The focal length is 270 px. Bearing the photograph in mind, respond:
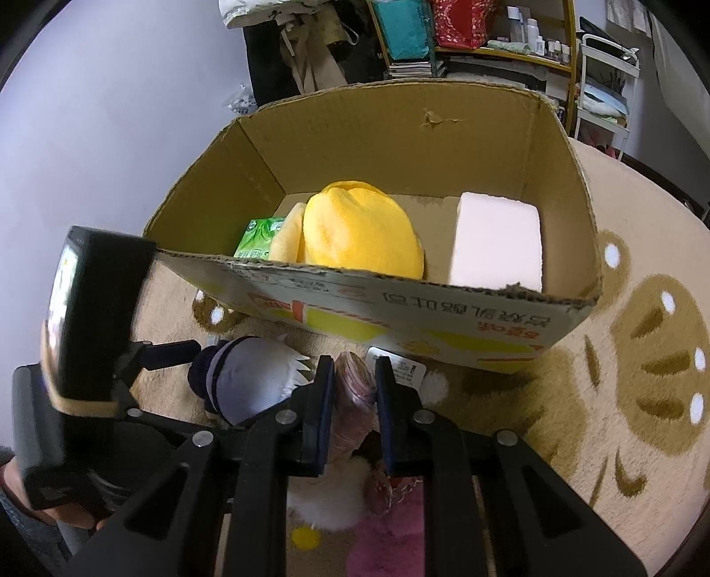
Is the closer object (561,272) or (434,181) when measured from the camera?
(561,272)

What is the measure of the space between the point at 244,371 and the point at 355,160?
0.599ft

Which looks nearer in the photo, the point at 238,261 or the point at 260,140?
the point at 238,261

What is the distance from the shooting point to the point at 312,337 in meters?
0.199

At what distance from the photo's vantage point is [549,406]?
0.128 meters

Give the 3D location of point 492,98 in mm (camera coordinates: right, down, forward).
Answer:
(86, -121, 121)

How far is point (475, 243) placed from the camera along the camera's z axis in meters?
0.133

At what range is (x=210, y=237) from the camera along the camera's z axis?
20.1 cm

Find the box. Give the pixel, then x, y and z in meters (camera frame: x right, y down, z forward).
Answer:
(573, 213), at (0.090, -0.033, 0.082)

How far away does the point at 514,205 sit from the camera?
0.136 metres

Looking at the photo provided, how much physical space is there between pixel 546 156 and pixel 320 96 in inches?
6.12

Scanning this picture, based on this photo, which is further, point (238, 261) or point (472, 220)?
point (472, 220)

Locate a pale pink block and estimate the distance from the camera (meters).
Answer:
(497, 240), 0.130 meters

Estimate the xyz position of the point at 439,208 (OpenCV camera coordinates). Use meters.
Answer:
(0.071, -0.072, 0.214)

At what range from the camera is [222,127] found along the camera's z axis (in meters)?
0.940

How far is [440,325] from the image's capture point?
10.0cm

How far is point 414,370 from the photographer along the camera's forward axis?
6.50 inches

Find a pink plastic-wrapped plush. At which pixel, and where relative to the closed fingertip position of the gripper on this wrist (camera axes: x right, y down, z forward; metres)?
(353, 400), offset (-0.001, 0.009, -0.017)

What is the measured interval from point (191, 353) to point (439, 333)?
0.617 ft

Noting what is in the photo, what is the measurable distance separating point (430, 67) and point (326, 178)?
833 millimetres

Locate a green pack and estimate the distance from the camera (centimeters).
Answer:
(260,238), 21.1 centimeters

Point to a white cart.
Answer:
(604, 80)

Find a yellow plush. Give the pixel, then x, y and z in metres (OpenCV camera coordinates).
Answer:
(360, 231), at (0.003, -0.031, 0.134)
